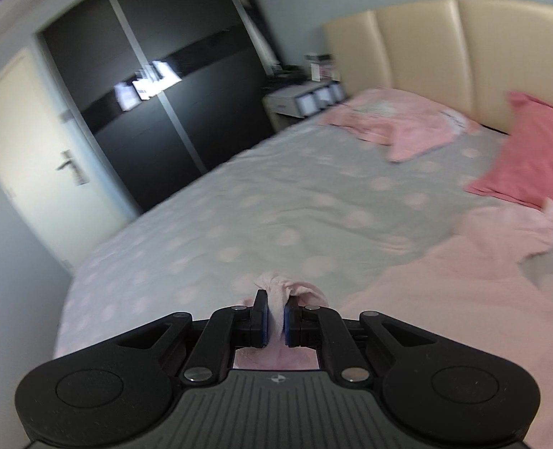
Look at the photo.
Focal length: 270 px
Find the depth of the cream headboard at pixel (454, 46).
Estimated at 67.2 centimeters.
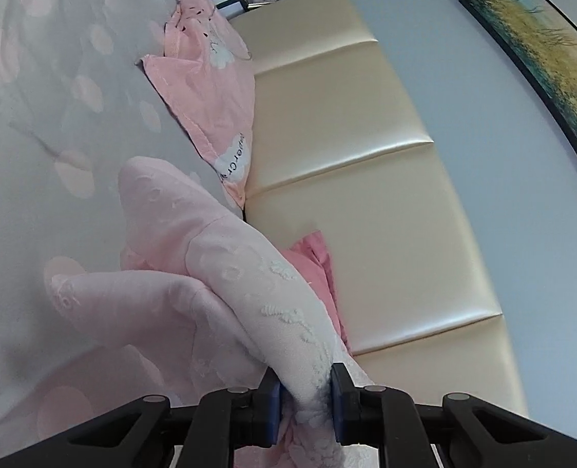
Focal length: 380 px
Find the depth of the spot at (33, 291).
Estimated at 29.1 centimeters.
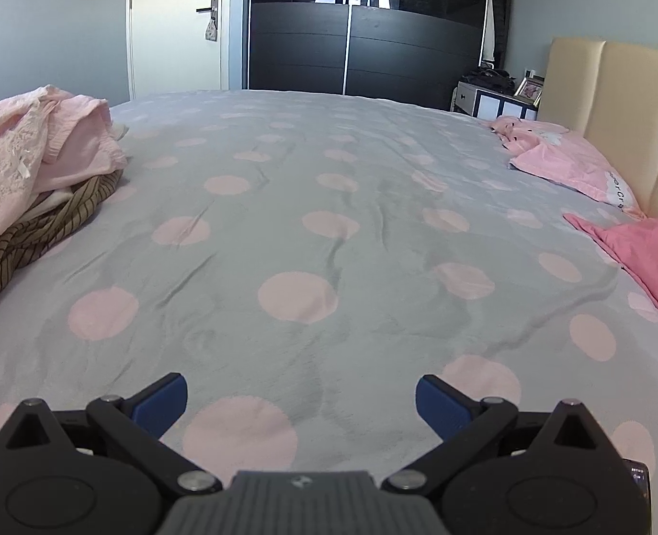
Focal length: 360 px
Find the depth of the bed at pixel (310, 199).
Estimated at 49.6 centimeters.
